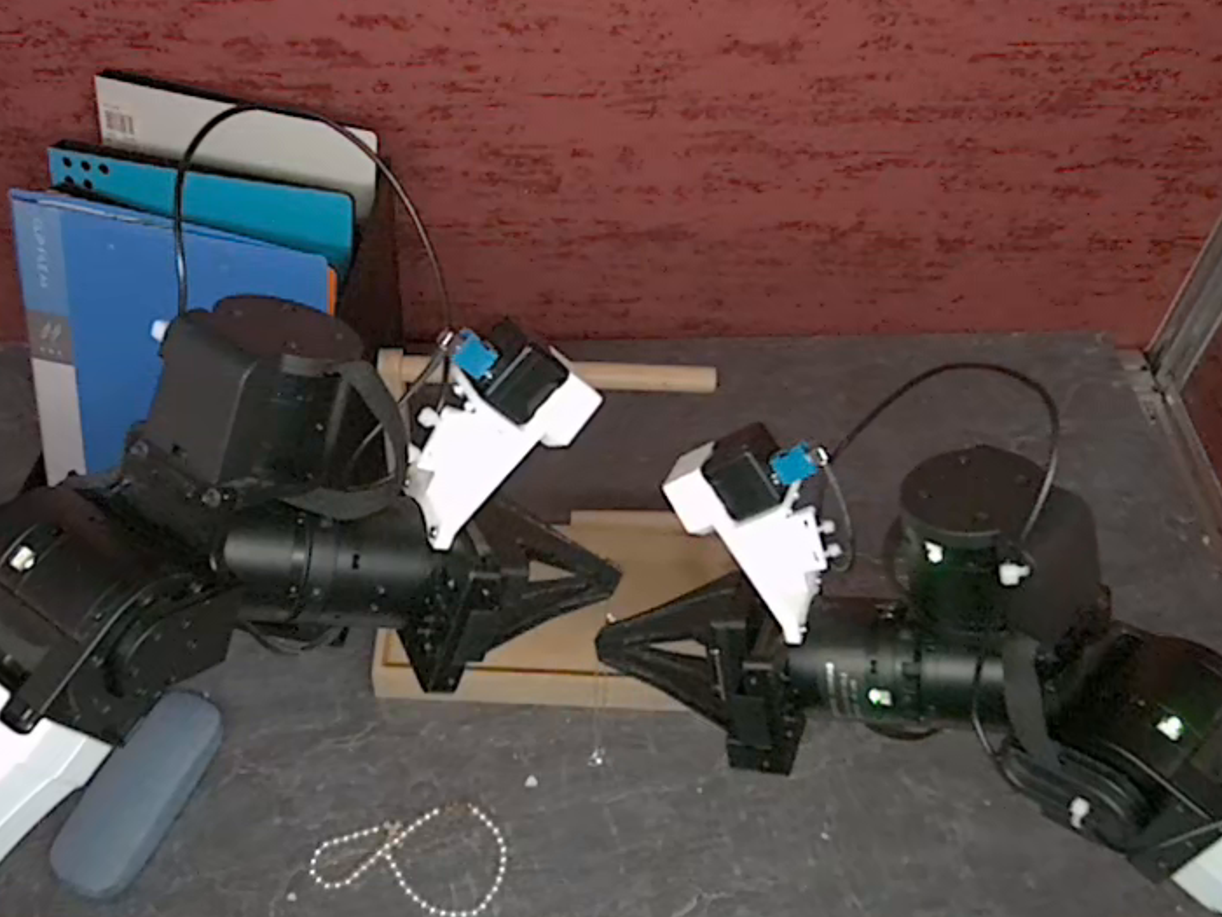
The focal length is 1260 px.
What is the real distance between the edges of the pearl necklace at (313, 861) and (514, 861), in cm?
14.5
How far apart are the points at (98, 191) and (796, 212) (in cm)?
59.6
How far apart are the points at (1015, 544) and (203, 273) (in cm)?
60.1
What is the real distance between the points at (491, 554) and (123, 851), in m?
0.515
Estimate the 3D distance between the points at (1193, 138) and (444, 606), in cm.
90.3
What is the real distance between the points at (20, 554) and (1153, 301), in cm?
113.7
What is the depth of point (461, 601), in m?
0.499
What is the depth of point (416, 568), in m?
0.517
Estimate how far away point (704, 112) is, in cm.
106.0
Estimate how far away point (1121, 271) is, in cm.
119.7
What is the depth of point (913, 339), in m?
1.254
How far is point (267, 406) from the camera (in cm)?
45.4
